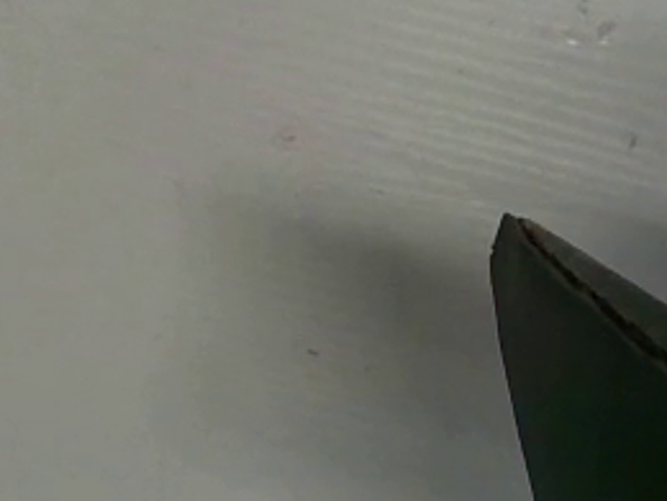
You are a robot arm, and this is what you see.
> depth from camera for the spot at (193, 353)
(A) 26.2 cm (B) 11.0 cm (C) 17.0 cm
(A)
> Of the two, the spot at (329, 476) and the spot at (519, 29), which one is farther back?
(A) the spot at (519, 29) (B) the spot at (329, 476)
(B)
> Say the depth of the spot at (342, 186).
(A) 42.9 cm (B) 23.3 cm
(B)
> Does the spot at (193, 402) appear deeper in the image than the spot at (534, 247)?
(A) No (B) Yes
(B)
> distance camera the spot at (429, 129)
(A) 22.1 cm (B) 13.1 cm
(A)
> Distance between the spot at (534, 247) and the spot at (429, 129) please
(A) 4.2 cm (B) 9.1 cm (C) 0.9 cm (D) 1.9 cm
(B)
